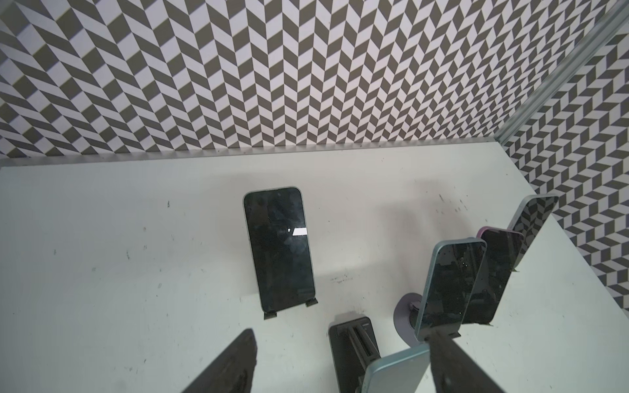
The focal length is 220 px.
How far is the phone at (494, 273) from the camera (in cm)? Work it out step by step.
True size ≈ 14.6 cm
Edges: (486, 324), (501, 229)
Apparent size = √((501 - 486)² + (324 - 229)²) = 96 px
Distance = focal length · true size / apparent size = 220 · 14.6 / 96 = 33.5 cm
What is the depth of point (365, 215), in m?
0.463
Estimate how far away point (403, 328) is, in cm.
37.0
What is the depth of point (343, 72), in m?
0.427
